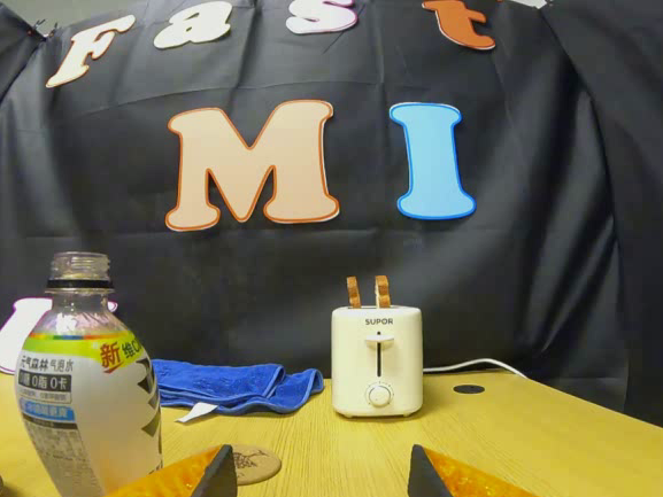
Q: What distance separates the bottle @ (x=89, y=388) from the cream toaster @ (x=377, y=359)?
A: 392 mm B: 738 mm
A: A
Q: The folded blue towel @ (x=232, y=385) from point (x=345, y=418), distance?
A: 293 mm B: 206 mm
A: B
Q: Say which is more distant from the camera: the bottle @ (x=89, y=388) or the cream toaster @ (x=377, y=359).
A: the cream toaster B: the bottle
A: A
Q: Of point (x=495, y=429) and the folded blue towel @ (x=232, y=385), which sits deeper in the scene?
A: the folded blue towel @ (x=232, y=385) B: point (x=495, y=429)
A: A
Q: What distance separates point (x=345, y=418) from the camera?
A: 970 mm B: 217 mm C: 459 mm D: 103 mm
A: C
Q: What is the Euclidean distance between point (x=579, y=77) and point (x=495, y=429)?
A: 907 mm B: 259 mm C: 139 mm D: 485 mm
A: A
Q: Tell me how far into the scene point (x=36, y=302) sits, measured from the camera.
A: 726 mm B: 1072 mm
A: A
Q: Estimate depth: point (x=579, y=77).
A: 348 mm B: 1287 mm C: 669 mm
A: C
